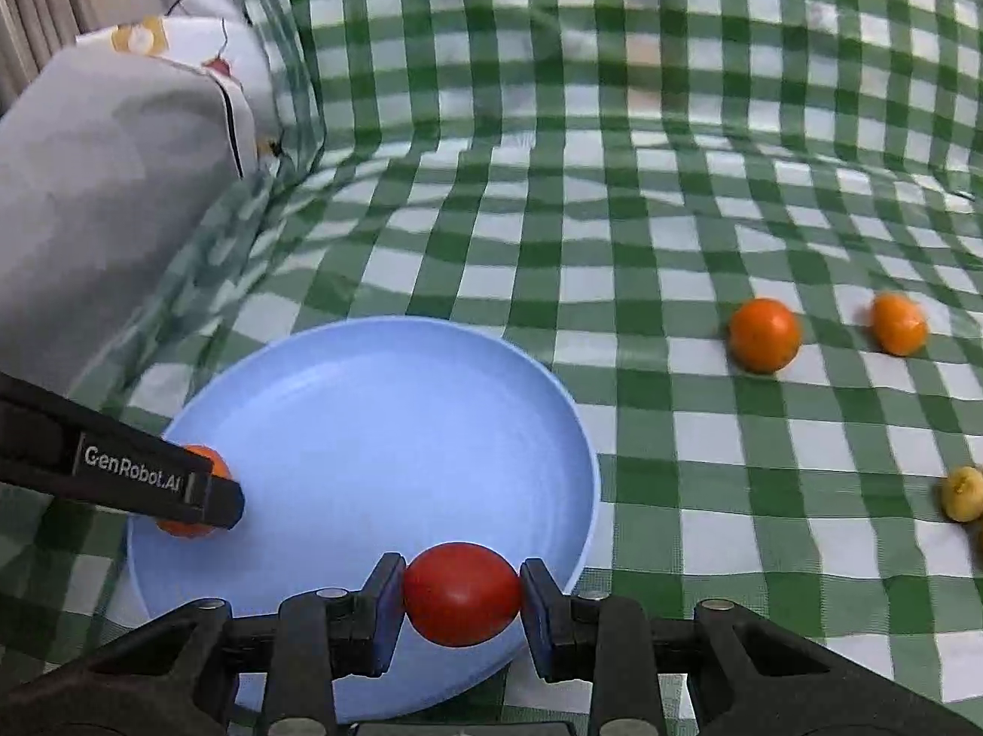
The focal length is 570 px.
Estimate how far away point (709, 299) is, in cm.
29.9
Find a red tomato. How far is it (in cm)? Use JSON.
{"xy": [462, 593], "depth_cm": 12.2}
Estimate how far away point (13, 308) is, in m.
0.245
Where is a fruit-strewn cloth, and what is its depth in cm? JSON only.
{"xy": [575, 145], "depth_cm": 43.5}
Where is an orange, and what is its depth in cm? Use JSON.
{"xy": [763, 332], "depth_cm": 25.0}
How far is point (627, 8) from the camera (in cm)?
38.6
